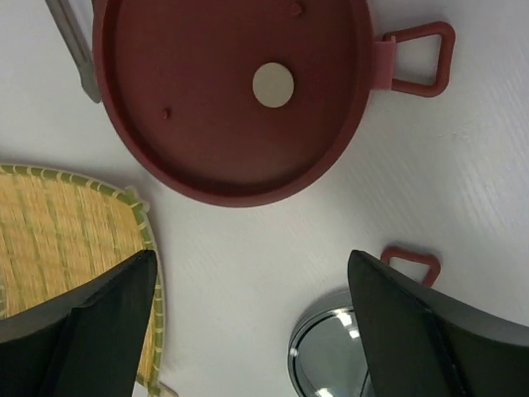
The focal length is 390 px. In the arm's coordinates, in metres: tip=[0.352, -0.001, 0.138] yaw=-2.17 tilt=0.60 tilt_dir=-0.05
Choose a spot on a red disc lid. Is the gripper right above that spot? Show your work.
Red disc lid: pixel (186, 36)
Going straight down, the gripper lands at: (294, 203)
Error right in the image ≈ -0.059 m
Error up in the image ≈ 0.084 m
Image right, in the arm's axes = (cos(yaw), sin(yaw)) = (cos(-2.17), sin(-2.17)) = (-0.564, -0.826)
Image up, in the arm's axes = (-sin(yaw), cos(yaw)) = (0.826, -0.564)
Move = error right · image right + error up · image up = -0.059 · (-0.564, -0.826) + 0.084 · (0.826, -0.564) = (0.103, 0.001) m
Target = tip + move = (0.352, -0.001) + (0.103, 0.001) = (0.455, 0.000) m
Distance to move = √(0.103² + 0.001²) = 0.103 m
Lined up (within 0.02 m)? 0.103 ≥ 0.02, so no
